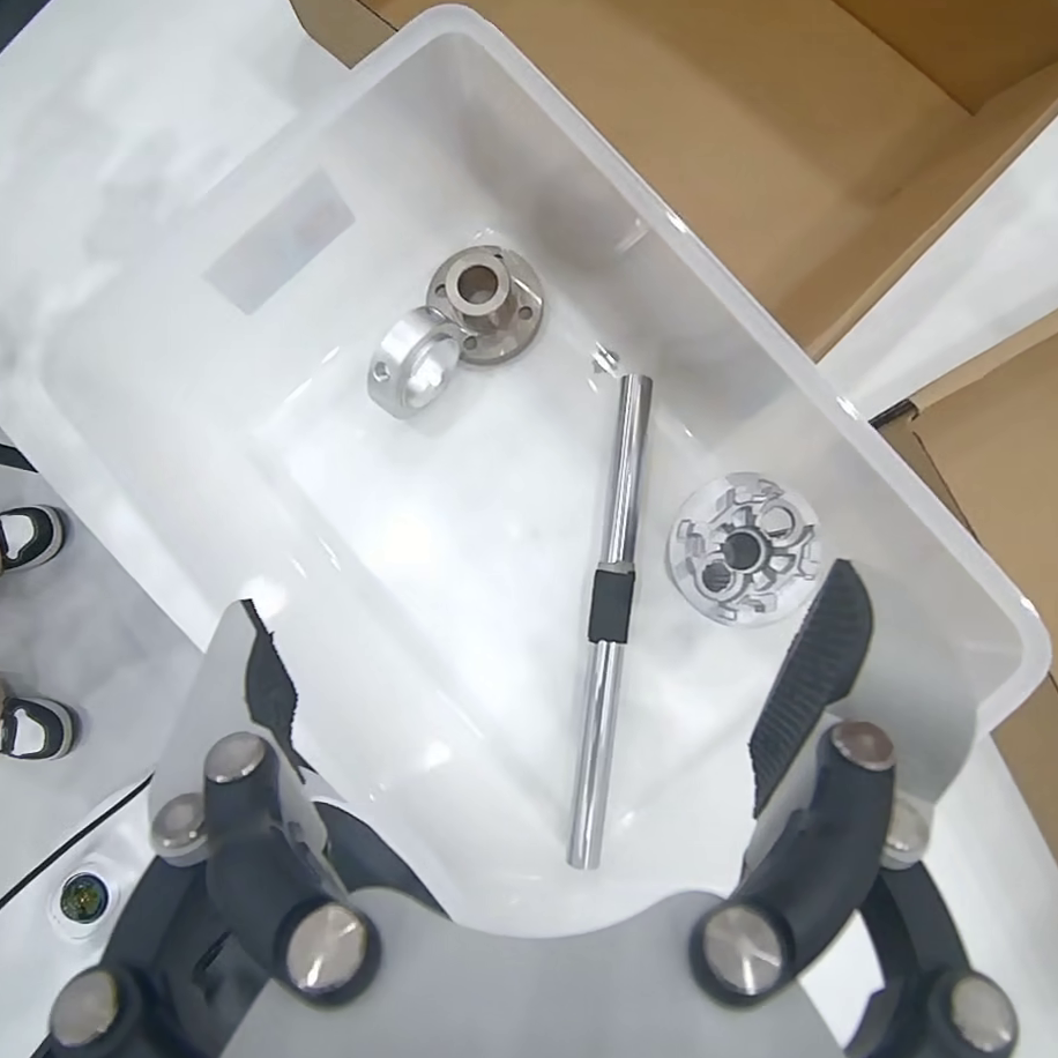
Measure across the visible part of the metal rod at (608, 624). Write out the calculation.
Real size ~ 21.7 cm
Edge pixels: (580, 867), (637, 375)
Size in the image = sqrt((637 - 580)**2 + (867 - 375)**2) = 495 px
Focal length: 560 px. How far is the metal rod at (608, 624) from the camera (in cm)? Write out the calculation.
Distance = focal length * real size / size in the image = 560 * 21.7 / 495 = 24.5 cm
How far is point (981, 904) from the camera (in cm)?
24.4
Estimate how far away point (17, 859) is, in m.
0.869
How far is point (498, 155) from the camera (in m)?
0.224
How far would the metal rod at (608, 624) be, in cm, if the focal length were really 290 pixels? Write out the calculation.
Distance = focal length * real size / size in the image = 290 * 21.7 / 495 = 12.7 cm
